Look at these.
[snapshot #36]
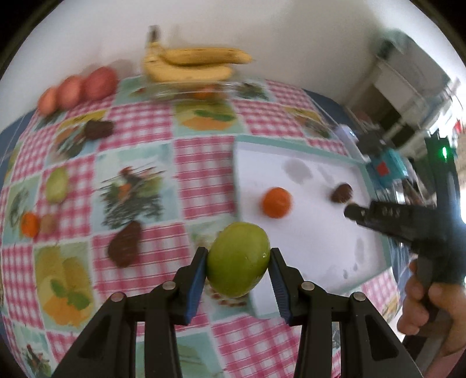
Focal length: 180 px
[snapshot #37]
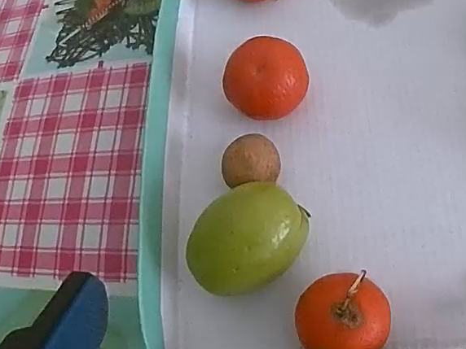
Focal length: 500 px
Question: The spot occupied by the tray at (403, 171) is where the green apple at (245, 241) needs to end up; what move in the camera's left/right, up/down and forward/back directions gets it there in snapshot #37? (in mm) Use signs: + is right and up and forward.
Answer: (68, 23, 41)

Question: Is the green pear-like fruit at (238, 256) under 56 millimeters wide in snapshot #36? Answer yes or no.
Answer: Yes.

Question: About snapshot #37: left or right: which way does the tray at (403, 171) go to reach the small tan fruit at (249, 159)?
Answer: left

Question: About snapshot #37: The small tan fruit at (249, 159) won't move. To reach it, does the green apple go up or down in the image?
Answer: up

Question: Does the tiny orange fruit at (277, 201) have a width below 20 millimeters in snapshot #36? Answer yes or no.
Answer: No.

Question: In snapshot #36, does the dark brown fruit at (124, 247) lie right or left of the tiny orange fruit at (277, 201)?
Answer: left

